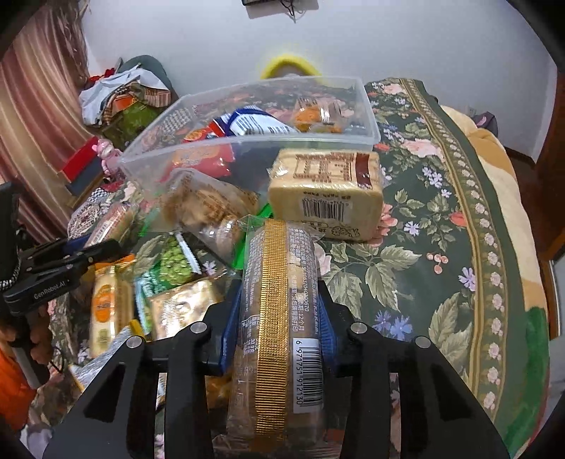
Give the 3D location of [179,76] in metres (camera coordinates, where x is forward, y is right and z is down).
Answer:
(1.175, -0.713, -1.163)

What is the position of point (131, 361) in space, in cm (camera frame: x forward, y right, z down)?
(5.2, -4.8, 4.3)

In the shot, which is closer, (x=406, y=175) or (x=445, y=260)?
(x=445, y=260)

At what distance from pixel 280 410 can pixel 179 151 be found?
0.186 meters

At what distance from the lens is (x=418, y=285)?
0.120m

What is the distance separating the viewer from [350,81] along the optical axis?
0.660 ft

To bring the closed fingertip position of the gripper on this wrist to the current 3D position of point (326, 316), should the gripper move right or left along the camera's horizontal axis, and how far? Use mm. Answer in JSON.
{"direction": "right", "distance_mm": 20}

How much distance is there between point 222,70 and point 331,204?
59.86 inches

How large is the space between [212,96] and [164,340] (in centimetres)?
30.5

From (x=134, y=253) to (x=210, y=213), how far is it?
0.124 metres

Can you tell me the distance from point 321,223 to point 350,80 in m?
0.191

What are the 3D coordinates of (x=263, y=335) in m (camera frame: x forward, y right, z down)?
(0.081, -0.005, 0.041)

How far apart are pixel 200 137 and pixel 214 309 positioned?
23.4 centimetres

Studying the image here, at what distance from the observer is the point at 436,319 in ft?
0.342

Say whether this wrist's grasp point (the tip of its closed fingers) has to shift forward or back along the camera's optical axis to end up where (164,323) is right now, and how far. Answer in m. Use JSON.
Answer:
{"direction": "back", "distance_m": 0.020}

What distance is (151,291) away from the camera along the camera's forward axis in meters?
0.135

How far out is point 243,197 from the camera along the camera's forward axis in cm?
16.2

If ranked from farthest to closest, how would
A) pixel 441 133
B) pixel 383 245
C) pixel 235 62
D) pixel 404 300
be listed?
pixel 235 62 → pixel 441 133 → pixel 383 245 → pixel 404 300

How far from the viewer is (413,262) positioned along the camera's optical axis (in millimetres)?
130

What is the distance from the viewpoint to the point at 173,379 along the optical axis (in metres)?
0.049

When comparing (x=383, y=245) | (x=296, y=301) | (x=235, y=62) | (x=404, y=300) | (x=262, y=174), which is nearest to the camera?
(x=296, y=301)

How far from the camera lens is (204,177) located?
0.480 ft

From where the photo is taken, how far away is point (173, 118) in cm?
24.7

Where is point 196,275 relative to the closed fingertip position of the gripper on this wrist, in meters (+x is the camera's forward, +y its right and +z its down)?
(0.006, -0.053, -0.009)

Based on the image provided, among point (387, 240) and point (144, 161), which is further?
point (144, 161)

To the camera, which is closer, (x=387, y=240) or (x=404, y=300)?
(x=404, y=300)

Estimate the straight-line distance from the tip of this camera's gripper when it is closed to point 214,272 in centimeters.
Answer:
5.6
